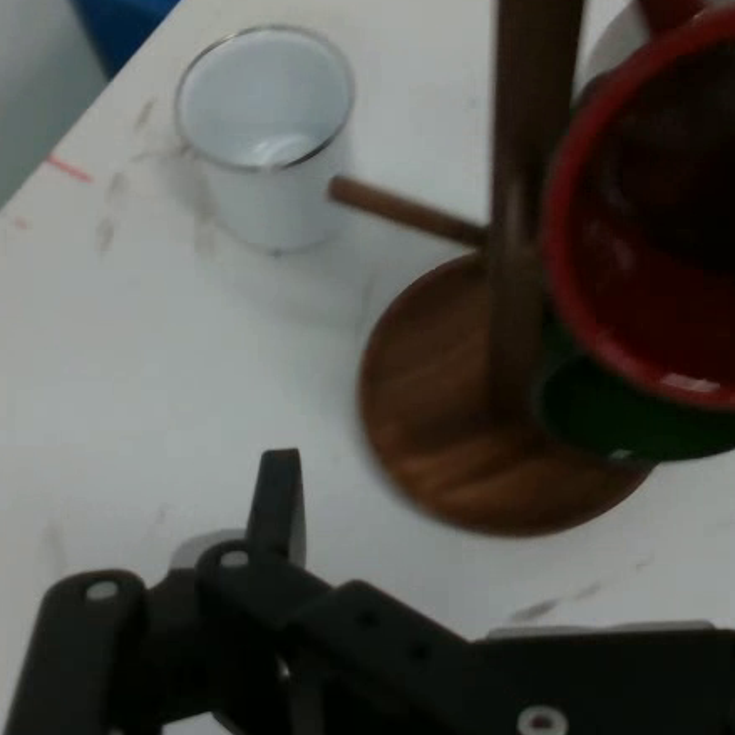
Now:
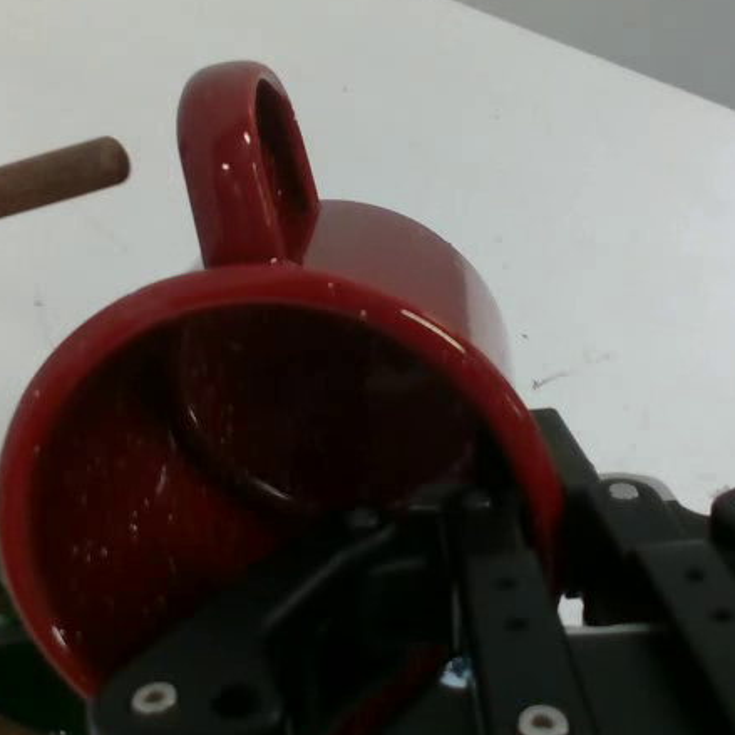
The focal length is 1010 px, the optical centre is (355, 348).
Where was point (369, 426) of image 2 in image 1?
out of view
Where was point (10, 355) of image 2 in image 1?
[448, 151]
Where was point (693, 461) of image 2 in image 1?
out of view
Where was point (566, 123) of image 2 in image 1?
out of view
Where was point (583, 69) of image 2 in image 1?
out of view
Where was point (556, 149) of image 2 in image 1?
out of view
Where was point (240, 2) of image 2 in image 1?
out of view
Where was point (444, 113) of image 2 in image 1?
out of view
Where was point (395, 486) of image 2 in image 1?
out of view
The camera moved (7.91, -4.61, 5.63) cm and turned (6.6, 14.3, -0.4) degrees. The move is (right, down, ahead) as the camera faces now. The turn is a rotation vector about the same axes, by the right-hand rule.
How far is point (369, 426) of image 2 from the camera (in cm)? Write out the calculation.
In image 1: out of view, so can't triangulate
Depth ≈ 22.2 cm
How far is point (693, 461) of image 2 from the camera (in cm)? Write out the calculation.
In image 1: out of view, so can't triangulate
Depth ≈ 50.3 cm
